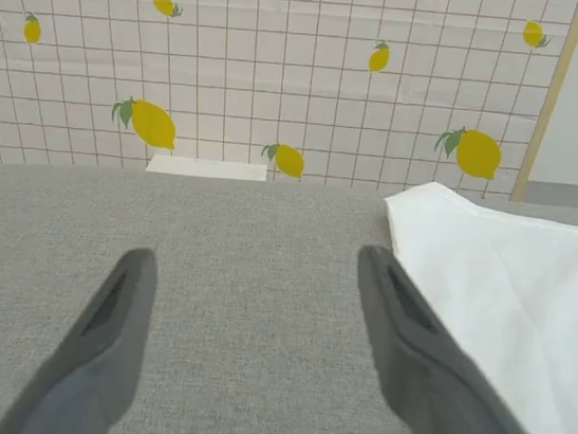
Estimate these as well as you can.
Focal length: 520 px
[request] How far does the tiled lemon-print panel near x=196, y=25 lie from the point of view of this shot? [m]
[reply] 0.859 metres
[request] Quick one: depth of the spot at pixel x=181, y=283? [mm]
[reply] 317 millimetres
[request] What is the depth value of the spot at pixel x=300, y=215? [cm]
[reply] 40.5 centimetres
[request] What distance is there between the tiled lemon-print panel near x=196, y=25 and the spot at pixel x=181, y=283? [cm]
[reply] 65.6 centimetres
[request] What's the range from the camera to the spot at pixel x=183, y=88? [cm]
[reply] 91.5 centimetres
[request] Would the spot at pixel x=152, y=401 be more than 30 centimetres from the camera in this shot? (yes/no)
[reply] no
